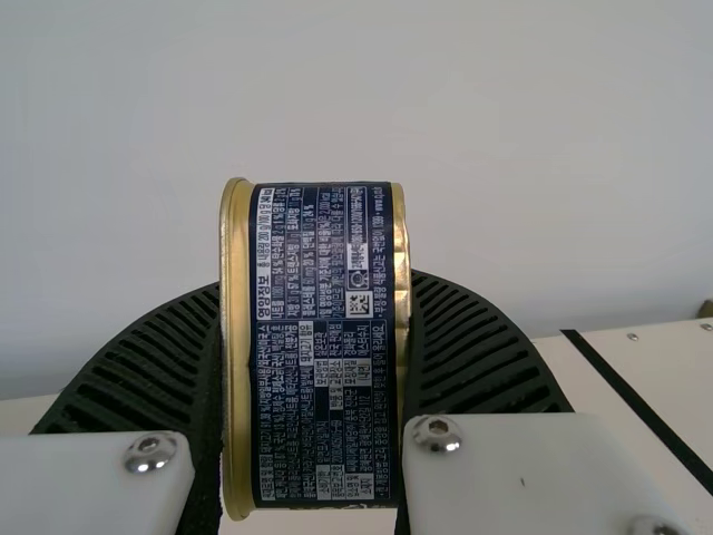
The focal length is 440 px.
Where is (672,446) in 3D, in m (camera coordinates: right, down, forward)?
(0.312, 0.184, 0.426)

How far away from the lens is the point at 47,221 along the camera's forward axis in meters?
0.398

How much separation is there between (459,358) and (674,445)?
1.562 feet

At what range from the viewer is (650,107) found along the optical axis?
464mm

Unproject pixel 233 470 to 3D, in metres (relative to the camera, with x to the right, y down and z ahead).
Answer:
(-0.028, 0.048, 0.099)

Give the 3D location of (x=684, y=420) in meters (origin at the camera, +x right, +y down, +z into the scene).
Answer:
(0.345, 0.168, 0.452)

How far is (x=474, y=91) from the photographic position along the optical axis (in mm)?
417

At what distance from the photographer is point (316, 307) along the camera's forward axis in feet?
0.334

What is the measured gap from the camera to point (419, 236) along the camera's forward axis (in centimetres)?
50.5

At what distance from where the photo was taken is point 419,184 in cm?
46.6

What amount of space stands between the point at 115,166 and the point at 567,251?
52.7 cm

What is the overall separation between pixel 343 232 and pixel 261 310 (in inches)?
1.05

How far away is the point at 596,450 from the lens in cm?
6.3

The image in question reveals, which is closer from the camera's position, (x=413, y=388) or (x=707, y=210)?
(x=413, y=388)

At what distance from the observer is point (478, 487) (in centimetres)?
5.8

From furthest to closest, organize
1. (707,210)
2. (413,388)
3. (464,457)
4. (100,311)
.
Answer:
1. (707,210)
2. (100,311)
3. (413,388)
4. (464,457)

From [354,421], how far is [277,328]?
1.11 inches

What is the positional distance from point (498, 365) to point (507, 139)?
414 millimetres

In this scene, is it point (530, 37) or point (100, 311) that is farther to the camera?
point (100, 311)

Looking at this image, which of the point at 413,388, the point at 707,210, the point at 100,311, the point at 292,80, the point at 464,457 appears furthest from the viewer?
the point at 707,210

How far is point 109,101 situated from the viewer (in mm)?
356

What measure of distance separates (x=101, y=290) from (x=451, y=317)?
1.475ft
